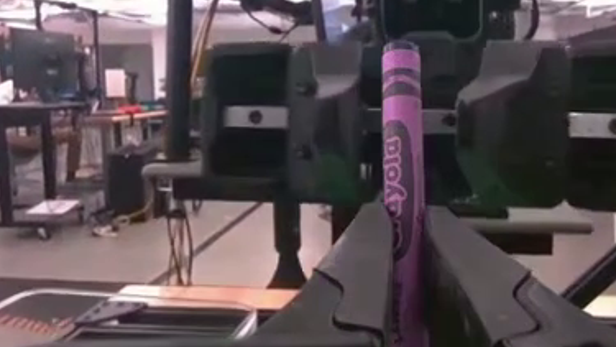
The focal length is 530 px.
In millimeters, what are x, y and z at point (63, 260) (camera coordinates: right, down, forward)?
(-1534, 543, 3560)

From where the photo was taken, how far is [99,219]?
428.0 centimetres

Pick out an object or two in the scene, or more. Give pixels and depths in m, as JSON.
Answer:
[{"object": "purple crayon", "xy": [401, 150], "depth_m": 0.107}]

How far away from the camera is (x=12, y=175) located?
423.6 centimetres

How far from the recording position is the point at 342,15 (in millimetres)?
955

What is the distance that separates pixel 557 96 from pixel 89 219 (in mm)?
4486

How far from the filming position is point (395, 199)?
0.10 metres

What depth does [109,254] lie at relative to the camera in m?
3.64

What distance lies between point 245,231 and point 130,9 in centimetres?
256.1

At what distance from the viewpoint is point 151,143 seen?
4631mm

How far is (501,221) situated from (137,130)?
182.48 inches

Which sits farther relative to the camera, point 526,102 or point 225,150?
point 225,150

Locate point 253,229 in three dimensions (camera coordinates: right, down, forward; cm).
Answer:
(-38.8, 40.7, 404.1)

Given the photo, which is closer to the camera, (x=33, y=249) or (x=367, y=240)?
(x=367, y=240)

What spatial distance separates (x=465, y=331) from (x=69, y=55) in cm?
459.6

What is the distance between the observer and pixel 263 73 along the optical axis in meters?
0.22

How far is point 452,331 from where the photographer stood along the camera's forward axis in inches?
2.94
